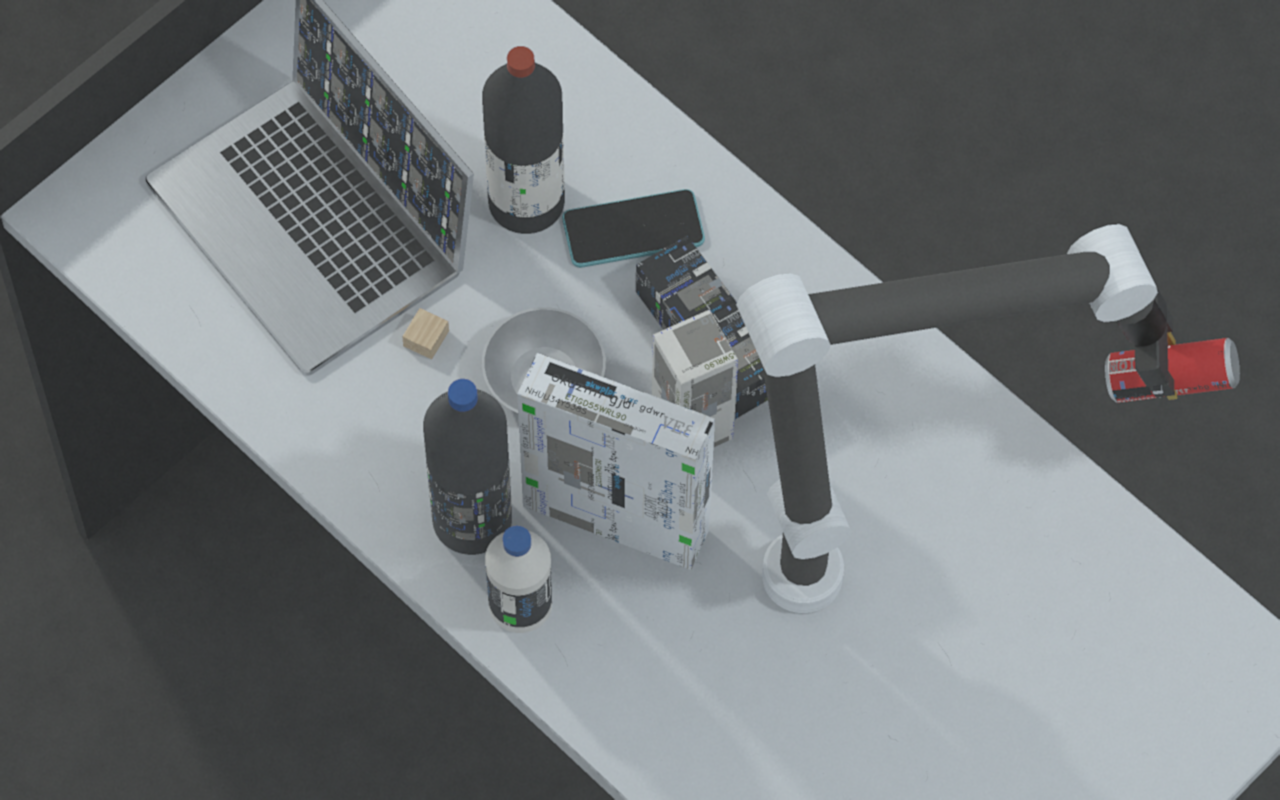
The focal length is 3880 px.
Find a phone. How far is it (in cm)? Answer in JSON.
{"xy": [631, 227], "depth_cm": 441.2}
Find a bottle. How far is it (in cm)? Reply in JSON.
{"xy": [524, 144], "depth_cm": 423.5}
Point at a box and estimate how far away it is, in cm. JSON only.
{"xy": [697, 371], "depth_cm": 412.1}
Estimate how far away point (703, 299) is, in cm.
430.5
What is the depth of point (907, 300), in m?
3.711
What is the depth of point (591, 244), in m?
4.401
